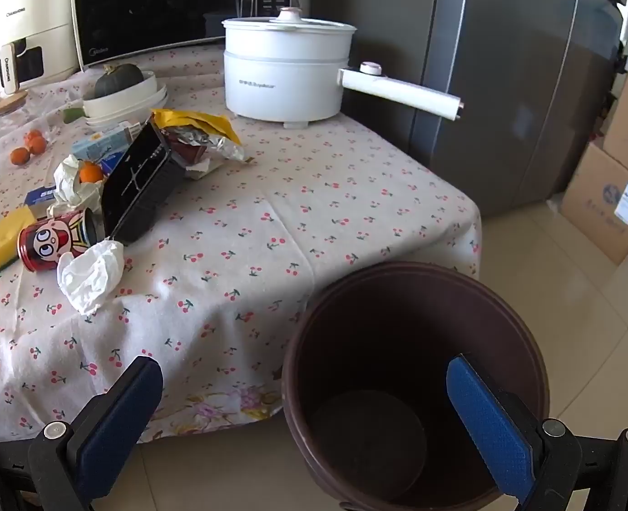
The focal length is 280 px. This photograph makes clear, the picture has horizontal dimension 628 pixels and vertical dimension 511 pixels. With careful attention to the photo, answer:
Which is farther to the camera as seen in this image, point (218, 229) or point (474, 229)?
point (474, 229)

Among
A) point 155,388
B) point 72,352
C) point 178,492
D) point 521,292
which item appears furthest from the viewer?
point 521,292

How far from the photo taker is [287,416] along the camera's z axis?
0.737 feet

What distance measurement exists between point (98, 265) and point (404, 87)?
487mm

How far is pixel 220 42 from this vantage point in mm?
564

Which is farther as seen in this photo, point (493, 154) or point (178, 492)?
point (493, 154)

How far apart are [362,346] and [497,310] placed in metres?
0.179

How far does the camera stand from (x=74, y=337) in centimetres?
20.9

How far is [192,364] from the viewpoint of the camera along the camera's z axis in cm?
25.8

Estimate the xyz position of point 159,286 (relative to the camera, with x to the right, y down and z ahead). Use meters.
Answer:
(-0.129, 0.026, 0.246)

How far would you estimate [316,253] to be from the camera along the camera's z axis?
29.1 cm

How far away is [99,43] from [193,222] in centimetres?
50.3

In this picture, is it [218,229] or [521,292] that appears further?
[521,292]

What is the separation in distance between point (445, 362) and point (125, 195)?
1.435ft

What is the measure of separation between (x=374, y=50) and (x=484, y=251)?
1.780 ft

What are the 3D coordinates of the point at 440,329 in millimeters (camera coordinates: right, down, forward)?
(158, 92, 370)

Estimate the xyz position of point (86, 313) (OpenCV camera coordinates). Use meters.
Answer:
(-0.193, 0.050, 0.219)

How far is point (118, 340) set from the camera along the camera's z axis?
228 millimetres

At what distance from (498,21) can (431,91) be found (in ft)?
0.830

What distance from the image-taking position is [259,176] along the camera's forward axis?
38.5 cm

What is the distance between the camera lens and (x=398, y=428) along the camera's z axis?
1.450 feet

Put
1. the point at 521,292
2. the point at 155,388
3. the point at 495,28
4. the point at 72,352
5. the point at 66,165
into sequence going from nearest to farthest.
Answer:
the point at 155,388
the point at 72,352
the point at 66,165
the point at 495,28
the point at 521,292

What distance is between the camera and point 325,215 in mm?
333
